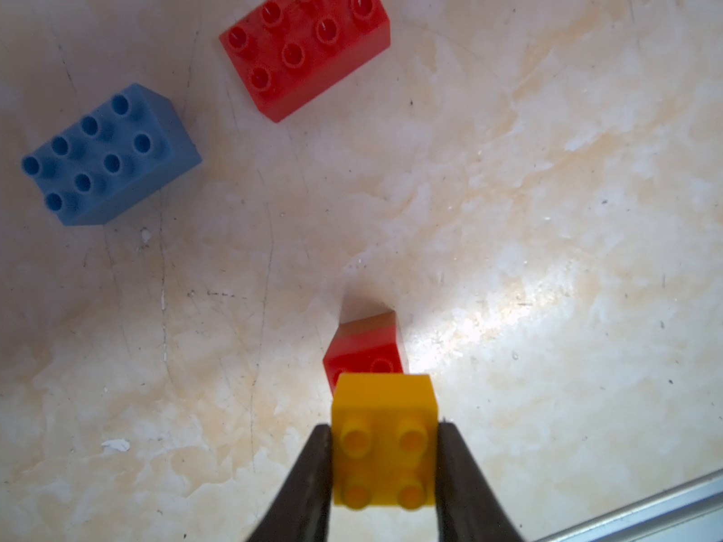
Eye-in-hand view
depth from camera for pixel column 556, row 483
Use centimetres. Roughly 16.6 centimetres from the viewpoint.
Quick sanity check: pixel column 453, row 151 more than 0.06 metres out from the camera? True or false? true
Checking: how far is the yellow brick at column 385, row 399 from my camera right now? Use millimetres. Its depth is about 91 millimetres.
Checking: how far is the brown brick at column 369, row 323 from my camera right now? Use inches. Roughly 6.0 inches from the viewpoint.
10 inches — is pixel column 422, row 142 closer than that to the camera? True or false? true
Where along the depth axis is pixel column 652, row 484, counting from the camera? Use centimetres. Close to 16.1 centimetres.
